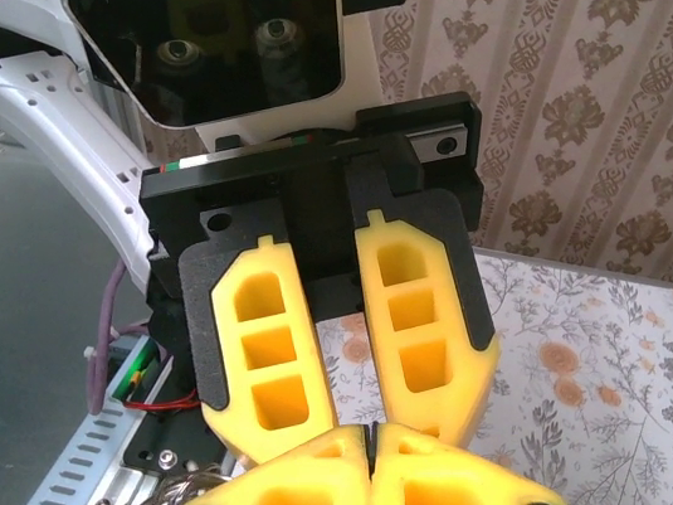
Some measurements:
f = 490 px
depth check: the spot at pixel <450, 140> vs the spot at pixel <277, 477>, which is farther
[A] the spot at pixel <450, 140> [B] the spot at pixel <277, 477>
[A] the spot at pixel <450, 140>
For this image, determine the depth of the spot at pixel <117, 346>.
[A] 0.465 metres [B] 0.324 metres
[A] 0.465 metres
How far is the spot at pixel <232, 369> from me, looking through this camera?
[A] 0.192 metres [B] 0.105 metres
[B] 0.105 metres
